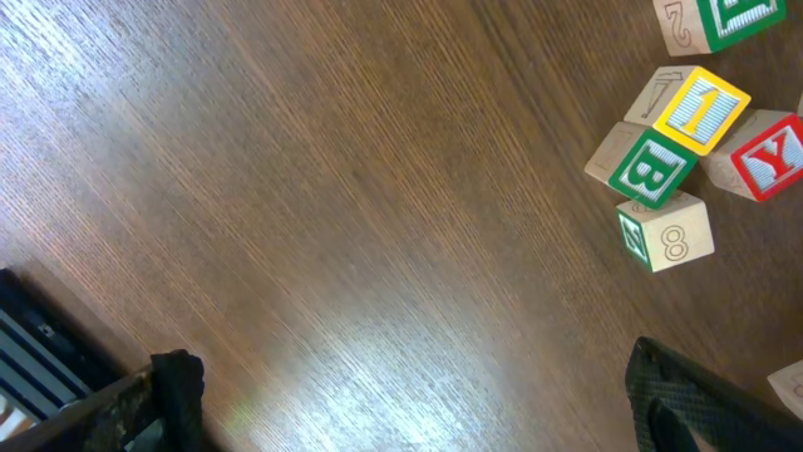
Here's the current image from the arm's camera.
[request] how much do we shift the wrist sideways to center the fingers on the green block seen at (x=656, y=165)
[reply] 119 millimeters right
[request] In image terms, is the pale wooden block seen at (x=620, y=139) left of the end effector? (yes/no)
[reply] no
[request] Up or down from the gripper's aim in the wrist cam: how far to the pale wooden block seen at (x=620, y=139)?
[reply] 23 millimeters up
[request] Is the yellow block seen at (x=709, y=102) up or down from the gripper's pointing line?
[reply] up
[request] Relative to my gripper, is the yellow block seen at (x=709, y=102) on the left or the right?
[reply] right
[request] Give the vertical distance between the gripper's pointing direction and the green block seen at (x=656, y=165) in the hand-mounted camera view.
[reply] 16 millimeters up
